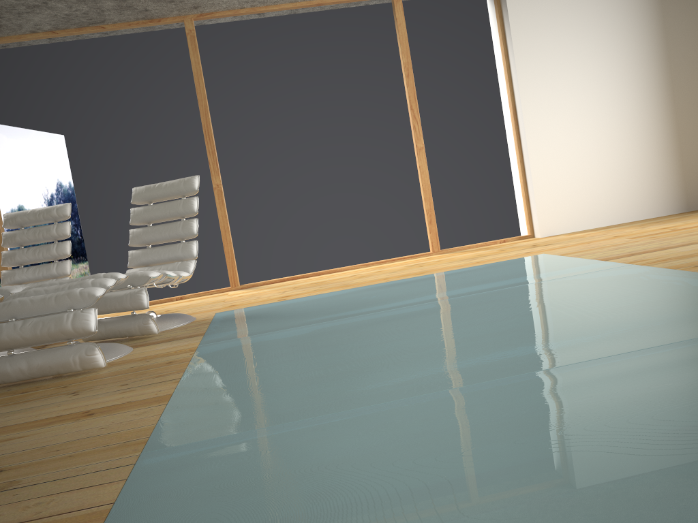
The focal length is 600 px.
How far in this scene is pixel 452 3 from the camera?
5.61 m

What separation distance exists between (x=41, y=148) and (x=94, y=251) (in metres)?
0.98

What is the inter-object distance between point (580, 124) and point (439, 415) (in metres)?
4.78

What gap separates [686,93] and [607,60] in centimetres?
87

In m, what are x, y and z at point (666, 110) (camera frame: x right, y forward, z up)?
(3.03, 5.78, 1.27)

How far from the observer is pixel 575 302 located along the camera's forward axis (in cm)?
266

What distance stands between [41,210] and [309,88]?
247 centimetres

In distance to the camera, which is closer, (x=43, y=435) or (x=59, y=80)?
(x=43, y=435)

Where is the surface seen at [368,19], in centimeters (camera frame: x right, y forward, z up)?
(18, 551, 204)

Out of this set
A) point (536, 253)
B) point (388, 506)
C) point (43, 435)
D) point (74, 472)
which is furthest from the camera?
point (536, 253)

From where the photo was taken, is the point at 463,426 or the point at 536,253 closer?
the point at 463,426

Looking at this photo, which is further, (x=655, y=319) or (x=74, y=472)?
(x=655, y=319)

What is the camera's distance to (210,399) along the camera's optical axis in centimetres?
208

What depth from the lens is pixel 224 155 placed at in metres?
5.37

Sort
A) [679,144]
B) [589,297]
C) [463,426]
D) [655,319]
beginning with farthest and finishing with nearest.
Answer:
[679,144] → [589,297] → [655,319] → [463,426]

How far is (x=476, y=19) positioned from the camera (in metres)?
5.64

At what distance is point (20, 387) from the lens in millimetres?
2789

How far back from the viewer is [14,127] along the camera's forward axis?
513cm

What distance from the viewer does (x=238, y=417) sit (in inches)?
72.1

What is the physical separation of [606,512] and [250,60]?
5.00 m

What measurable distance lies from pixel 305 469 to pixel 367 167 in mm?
4356

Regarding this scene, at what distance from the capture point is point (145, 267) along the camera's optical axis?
4155 millimetres

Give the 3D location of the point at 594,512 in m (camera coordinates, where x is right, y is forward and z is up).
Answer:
(0.41, 1.02, -0.46)
